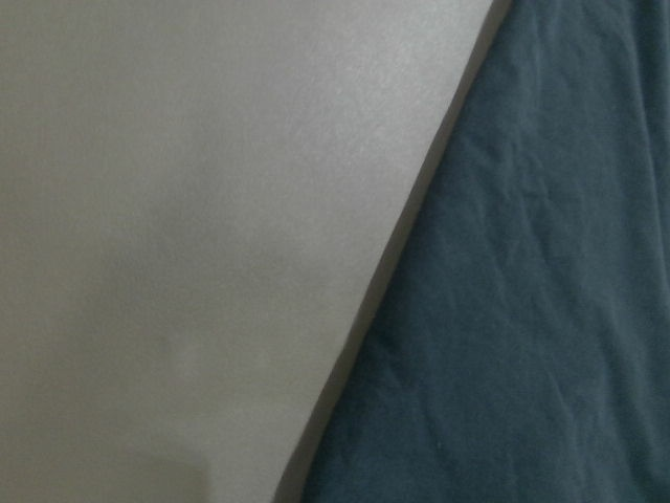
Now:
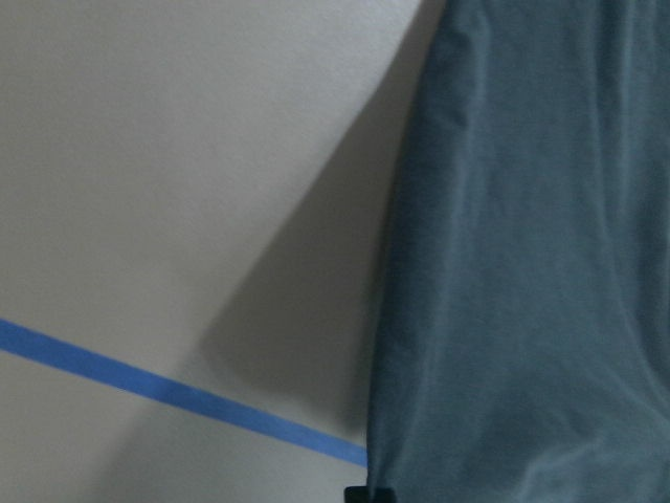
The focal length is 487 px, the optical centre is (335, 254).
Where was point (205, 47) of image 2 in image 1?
[149, 217]
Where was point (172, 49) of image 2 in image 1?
[104, 225]
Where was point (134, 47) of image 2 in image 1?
[51, 229]
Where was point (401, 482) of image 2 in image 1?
out of view
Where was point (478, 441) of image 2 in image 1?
out of view
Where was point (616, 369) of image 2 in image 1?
out of view
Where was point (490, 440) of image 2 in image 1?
out of view
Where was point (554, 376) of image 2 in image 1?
out of view
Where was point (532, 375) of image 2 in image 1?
out of view
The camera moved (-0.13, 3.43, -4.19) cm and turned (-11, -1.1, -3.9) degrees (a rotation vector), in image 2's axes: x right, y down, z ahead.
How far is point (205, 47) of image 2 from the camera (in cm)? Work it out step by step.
Same point in image 1: (149, 217)
Lens distortion: small
Without the rotation = (149, 217) rotated by (11, 1.1, 3.9) degrees = (159, 108)
Disparity in y = 108 − 47 = 61 px
Pixels from centre = 108 − 254 = -146 px
Depth = (focal length × move down − pixels from centre × move ahead) ÷ disparity = (487 × 3.43 − (-146) × (-4.19)) ÷ 61 = (1670.41 − 611.74) ÷ 61 = 1058.67 ÷ 61 = 17.4 cm
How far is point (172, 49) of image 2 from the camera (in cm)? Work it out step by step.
Same point in image 1: (104, 225)
Lens distortion: small
Without the rotation = (104, 225) rotated by (11, 1.1, 3.9) degrees = (114, 114)
Disparity in y = 114 − 49 = 65 px
Pixels from centre = 114 − 254 = -140 px
Depth = (focal length × move down − pixels from centre × move ahead) ÷ disparity = (487 × 3.43 − (-140) × (-4.19)) ÷ 65 = (1670.41 − 586.6) ÷ 65 = 1083.81 ÷ 65 = 16.7 cm
